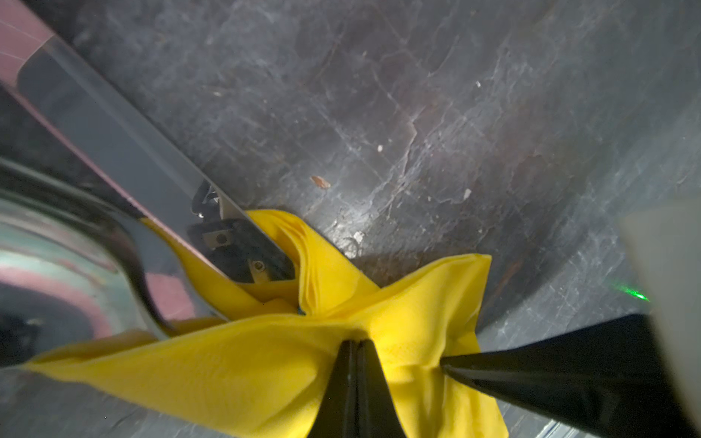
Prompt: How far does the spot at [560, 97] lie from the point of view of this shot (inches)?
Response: around 4 inches

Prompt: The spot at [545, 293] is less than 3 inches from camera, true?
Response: no

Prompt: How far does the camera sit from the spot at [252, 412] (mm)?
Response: around 84 millimetres

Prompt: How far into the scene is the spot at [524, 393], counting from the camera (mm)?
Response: around 113 millimetres

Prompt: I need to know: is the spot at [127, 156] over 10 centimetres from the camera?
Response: no

